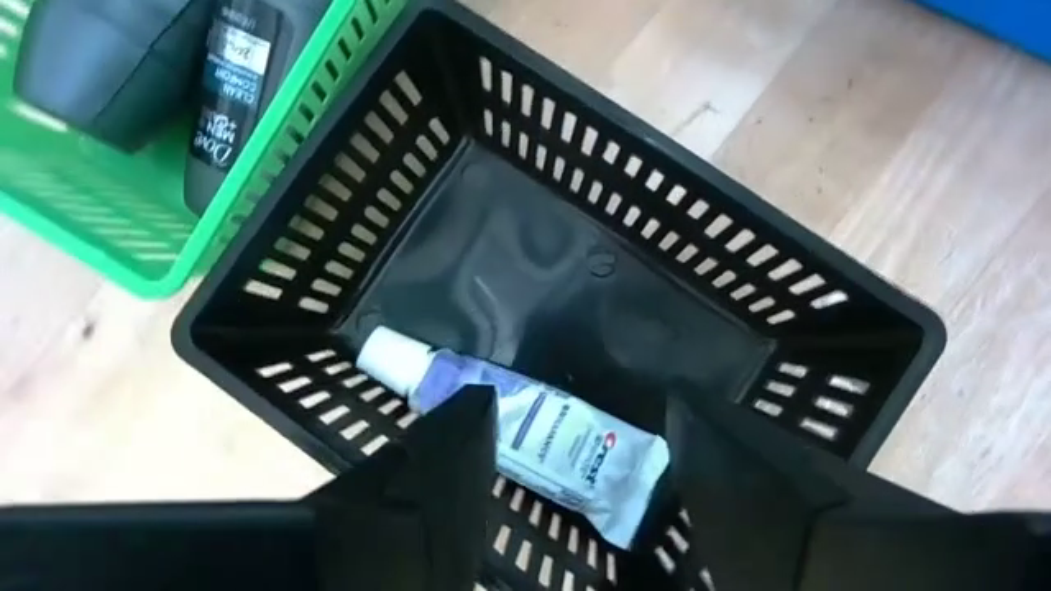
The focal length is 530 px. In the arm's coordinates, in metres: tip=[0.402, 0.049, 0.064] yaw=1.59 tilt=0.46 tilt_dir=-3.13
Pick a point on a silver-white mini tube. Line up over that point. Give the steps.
Silver-white mini tube: pixel (542, 435)
Where the gripper would land: (560, 381)
Error right in the image: about -0.007 m
Error up in the image: about -0.016 m
Image right, in the arm's axes = (cos(yaw), sin(yaw)) = (cos(1.59), sin(1.59)) = (-0.019, 1.000)
Image up, in the arm's axes = (-sin(yaw), cos(yaw)) = (-1.000, -0.019)
Move = error right * image right + error up * image up = -0.007 * (-0.019, 1.000) + (-0.016) * (-1.000, -0.019) = (0.016, -0.007) m
Goal = tip + move = (0.402, 0.049) + (0.016, -0.007) = (0.418, 0.042) m
Length of the move = sqrt(0.016^2 + (-0.007)^2) = 0.017 m
Already lined up (within 0.02 m)? 0.017 < 0.02, so yes
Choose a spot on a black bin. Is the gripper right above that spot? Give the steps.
Black bin: pixel (854, 312)
Where the gripper would land: (560, 381)
Error right in the image: about 0.072 m
Error up in the image: about 0.019 m
Image right, in the arm's axes = (cos(yaw), sin(yaw)) = (cos(1.59), sin(1.59)) = (-0.019, 1.000)
Image up, in the arm's axes = (-sin(yaw), cos(yaw)) = (-1.000, -0.019)
Move = error right * image right + error up * image up = 0.072 * (-0.019, 1.000) + 0.019 * (-1.000, -0.019) = (-0.020, 0.072) m
Goal = tip + move = (0.402, 0.049) + (-0.020, 0.072) = (0.382, 0.121) m
Length of the move = sqrt((-0.020)^2 + 0.072^2) = 0.075 m
Lined up (within 0.02 m)? 0.075 >= 0.02, so no
